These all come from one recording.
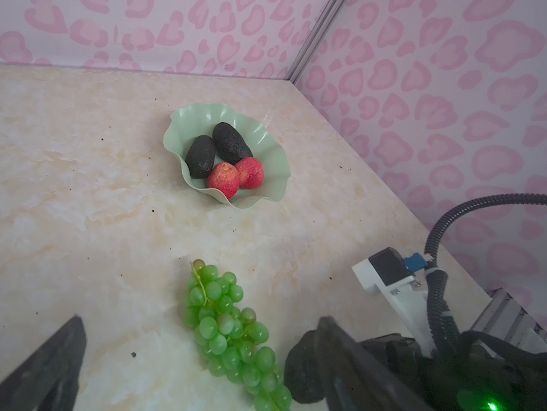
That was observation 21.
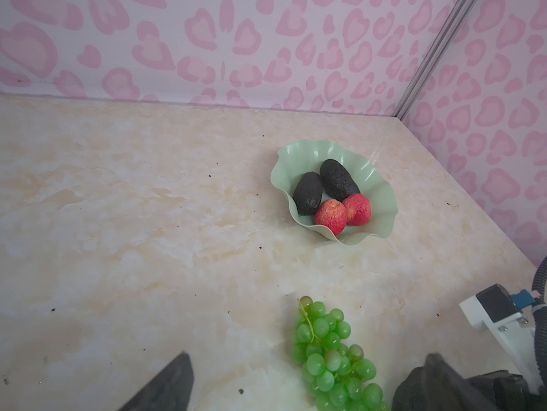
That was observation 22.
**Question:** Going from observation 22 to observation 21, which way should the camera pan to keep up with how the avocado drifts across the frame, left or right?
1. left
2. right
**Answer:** 1. left

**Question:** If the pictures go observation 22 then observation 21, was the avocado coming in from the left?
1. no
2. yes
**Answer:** 1. no

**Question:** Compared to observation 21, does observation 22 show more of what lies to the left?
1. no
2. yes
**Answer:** 2. yes

